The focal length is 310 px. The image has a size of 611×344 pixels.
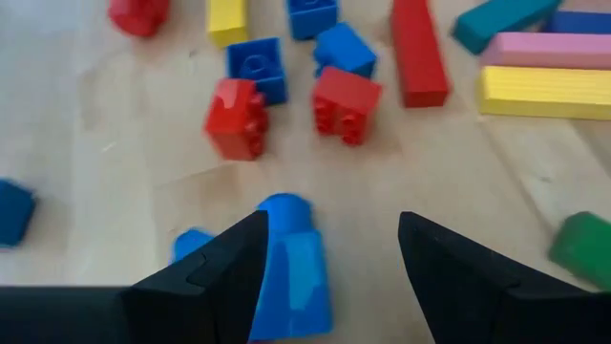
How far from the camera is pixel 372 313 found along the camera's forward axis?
139mm

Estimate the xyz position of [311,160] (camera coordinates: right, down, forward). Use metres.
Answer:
(0.002, -0.008, 0.173)

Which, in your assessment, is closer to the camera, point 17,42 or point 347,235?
point 347,235

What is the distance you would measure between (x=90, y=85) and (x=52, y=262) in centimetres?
11.7

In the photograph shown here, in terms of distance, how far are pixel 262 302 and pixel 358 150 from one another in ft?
0.315

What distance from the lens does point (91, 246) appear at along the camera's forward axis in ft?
0.528

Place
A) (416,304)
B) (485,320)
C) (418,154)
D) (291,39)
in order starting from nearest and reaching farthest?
(485,320), (416,304), (418,154), (291,39)

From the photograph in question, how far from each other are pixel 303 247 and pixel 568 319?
87 mm

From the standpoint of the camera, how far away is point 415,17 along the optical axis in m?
0.192

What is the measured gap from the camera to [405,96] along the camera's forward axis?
6.95 inches

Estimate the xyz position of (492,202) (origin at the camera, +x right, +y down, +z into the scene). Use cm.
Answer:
(9.4, 1.4, 15.6)

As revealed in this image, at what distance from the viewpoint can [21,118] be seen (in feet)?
0.652

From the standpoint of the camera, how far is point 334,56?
0.162 m

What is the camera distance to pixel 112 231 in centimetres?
16.3

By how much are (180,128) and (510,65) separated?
0.195 m

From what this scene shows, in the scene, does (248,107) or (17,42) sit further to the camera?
(17,42)

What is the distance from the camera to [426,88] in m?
0.170
